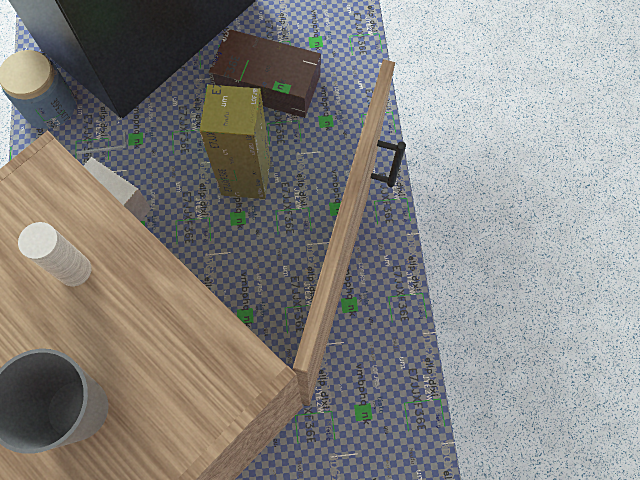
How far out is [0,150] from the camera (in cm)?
182.2

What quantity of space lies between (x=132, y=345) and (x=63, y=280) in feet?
0.283

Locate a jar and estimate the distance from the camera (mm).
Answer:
(37,89), 975 mm

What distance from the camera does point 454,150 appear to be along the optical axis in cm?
183.6

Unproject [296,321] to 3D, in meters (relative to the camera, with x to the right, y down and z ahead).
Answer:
(-0.035, 0.122, 0.967)

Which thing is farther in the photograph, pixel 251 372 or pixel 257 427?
pixel 257 427

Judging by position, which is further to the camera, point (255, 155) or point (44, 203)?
point (255, 155)

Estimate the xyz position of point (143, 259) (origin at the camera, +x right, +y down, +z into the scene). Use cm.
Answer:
(-16.9, 1.9, 61.7)

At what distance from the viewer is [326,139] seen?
3.504 ft

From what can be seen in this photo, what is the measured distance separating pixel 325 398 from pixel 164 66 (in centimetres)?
59.8

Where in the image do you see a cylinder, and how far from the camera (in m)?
[54, 254], 0.535 m

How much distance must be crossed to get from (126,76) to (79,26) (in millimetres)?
153

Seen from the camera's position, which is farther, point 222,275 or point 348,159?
point 348,159

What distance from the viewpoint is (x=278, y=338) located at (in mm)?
959

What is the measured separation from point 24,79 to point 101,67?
0.431ft

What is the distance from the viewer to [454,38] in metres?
1.961

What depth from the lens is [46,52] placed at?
1.104m

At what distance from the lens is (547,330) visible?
166.9cm

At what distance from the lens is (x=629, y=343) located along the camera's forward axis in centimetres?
166.0
